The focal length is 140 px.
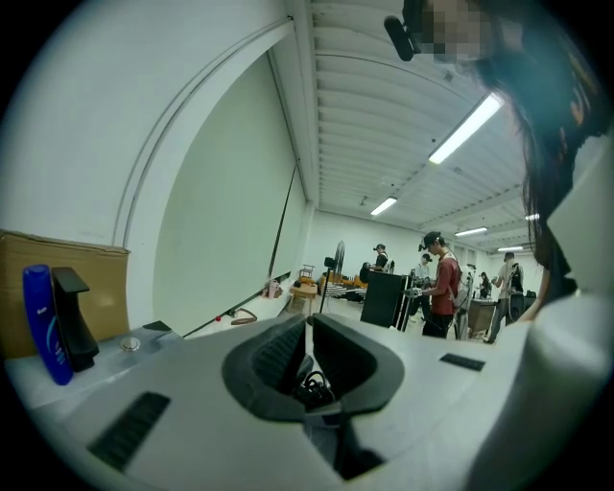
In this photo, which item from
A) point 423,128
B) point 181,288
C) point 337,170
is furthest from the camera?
point 337,170

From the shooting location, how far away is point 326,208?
448.2 cm

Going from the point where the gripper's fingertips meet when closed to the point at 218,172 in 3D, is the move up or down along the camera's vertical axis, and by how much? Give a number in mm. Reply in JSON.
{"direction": "up", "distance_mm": 466}

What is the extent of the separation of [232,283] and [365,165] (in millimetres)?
2776

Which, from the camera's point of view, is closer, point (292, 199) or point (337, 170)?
point (292, 199)

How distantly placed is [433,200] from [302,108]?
11.178 ft

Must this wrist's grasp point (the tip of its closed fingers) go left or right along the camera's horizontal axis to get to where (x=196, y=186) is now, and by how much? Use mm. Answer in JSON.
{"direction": "left", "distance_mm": 558}

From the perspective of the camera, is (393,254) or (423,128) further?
(393,254)

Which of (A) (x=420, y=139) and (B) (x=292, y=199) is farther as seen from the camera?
(B) (x=292, y=199)

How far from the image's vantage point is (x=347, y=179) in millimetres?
3019

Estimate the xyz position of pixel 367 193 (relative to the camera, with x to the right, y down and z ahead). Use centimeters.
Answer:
(150.7, -127.0, 338.1)

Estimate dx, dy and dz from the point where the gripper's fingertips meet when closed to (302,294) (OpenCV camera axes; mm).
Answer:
(-107, 925, 2555)

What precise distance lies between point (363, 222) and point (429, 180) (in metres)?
2.401

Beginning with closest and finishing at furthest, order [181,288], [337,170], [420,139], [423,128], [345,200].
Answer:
1. [181,288]
2. [423,128]
3. [420,139]
4. [337,170]
5. [345,200]

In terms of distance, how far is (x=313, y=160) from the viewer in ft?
7.603

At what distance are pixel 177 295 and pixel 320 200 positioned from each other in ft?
14.316

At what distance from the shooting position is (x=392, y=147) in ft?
5.792

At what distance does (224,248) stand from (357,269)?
160.82 inches

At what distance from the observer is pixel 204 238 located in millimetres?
729

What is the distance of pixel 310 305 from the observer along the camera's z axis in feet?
9.497

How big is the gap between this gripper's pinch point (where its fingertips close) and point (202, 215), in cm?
83.9

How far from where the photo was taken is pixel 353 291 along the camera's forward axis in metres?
3.859

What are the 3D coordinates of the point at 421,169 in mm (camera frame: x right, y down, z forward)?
(1967, -1291, 1965)

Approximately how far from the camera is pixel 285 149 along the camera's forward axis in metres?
1.656

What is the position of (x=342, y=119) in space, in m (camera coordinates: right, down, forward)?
(0.452, -1.653, 1.549)

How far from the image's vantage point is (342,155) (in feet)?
7.528

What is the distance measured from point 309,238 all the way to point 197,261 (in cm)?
369.9
